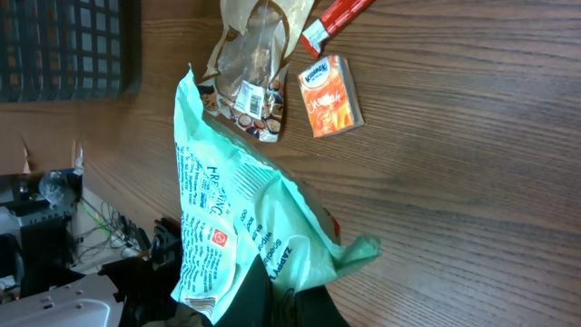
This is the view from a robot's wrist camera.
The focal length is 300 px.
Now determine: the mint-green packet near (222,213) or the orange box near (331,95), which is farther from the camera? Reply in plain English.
Between the orange box near (331,95) and the mint-green packet near (222,213), the one that lies farther from the camera is the orange box.

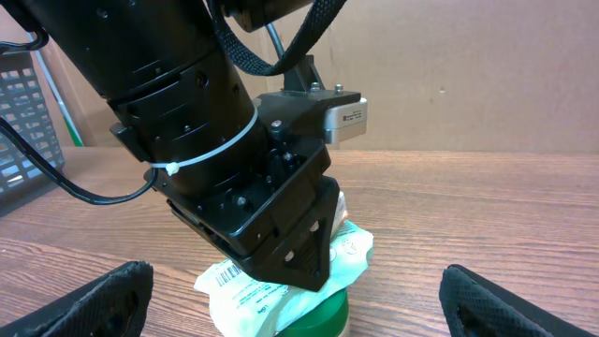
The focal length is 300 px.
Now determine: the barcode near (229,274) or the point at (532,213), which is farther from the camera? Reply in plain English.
Between the point at (532,213) and the barcode near (229,274), the one that lies farther from the camera is the point at (532,213).

